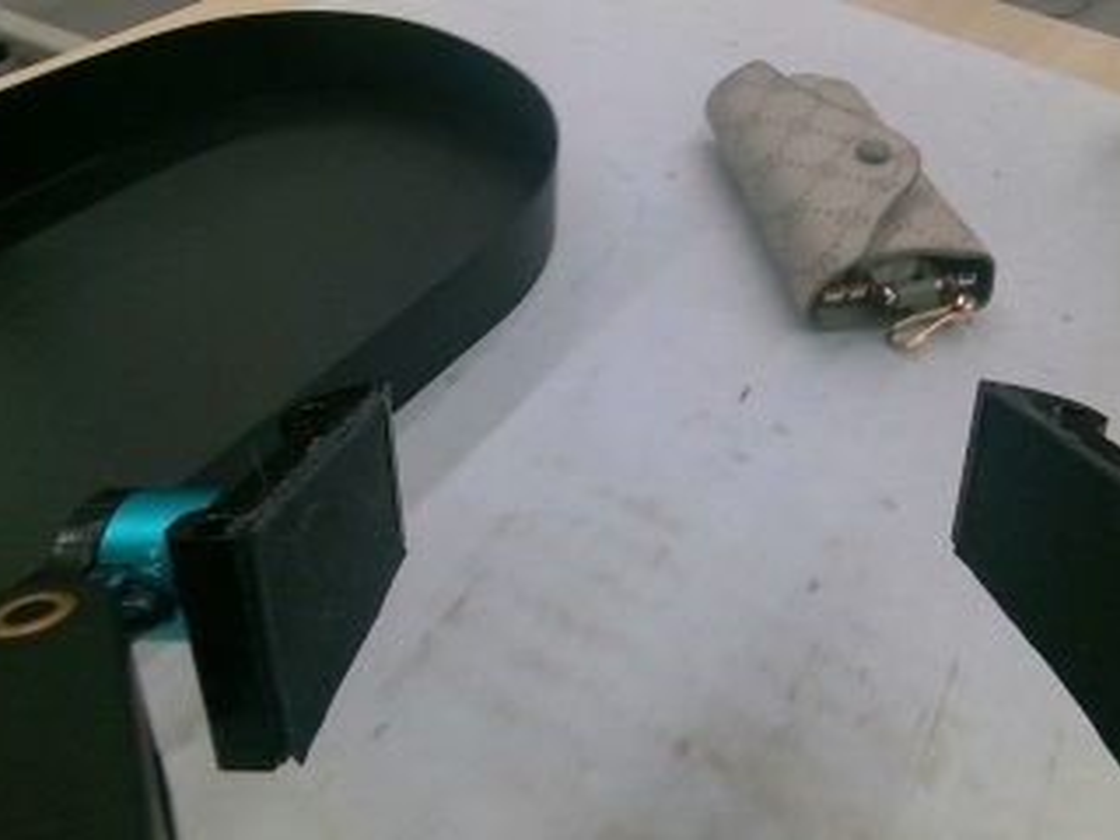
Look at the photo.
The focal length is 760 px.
So how far away from us is the beige patterned pouch in this picture?
A) 21.3 cm
B) 40.5 cm
Answer: A)
For a two-finger grasp, how wide is the beige patterned pouch?
A) 10.8 cm
B) 7.7 cm
C) 15.3 cm
D) 5.5 cm
Answer: D)
